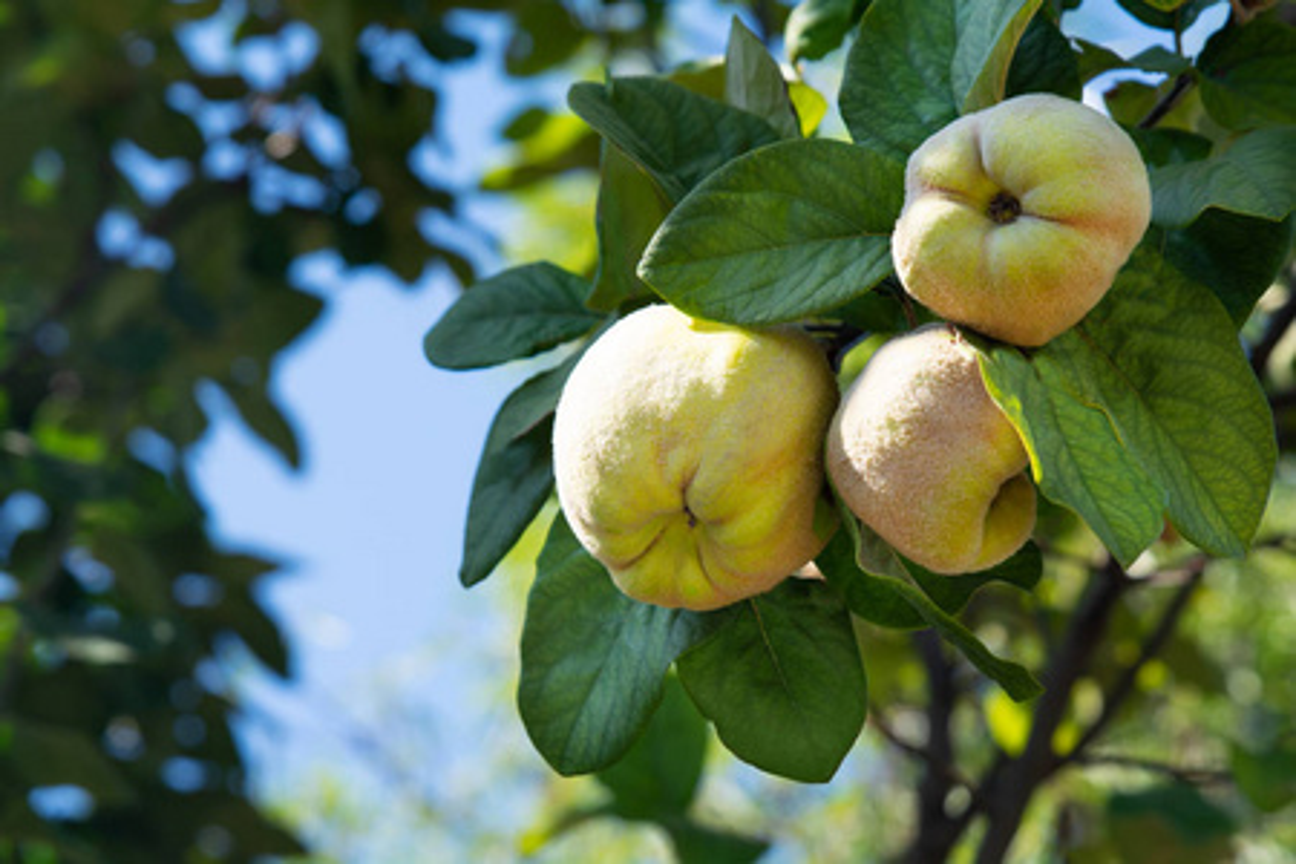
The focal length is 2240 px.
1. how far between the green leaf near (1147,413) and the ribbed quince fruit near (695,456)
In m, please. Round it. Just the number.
0.13
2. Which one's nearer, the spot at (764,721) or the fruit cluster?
fruit cluster
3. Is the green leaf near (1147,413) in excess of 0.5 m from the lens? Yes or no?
yes
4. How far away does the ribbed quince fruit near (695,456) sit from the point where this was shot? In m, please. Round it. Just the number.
0.61
